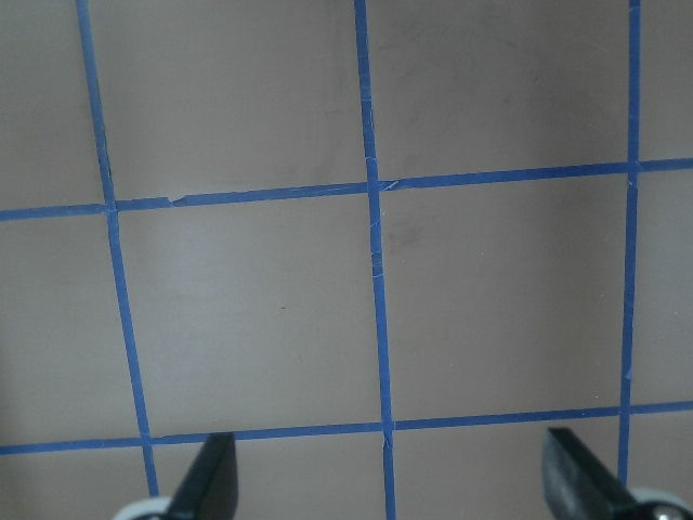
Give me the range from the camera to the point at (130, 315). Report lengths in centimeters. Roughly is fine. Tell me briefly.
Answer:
Estimated at 49 cm.
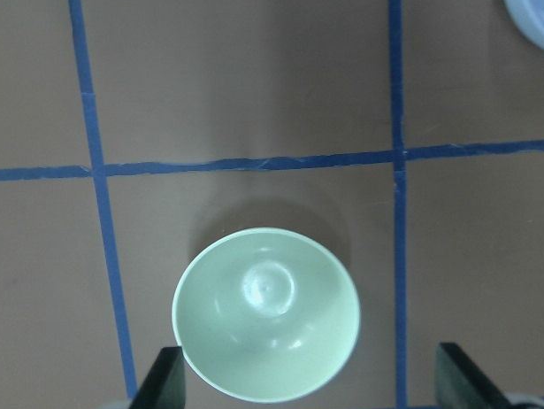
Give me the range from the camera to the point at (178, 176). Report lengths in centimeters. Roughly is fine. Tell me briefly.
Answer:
Estimated at 33 cm.
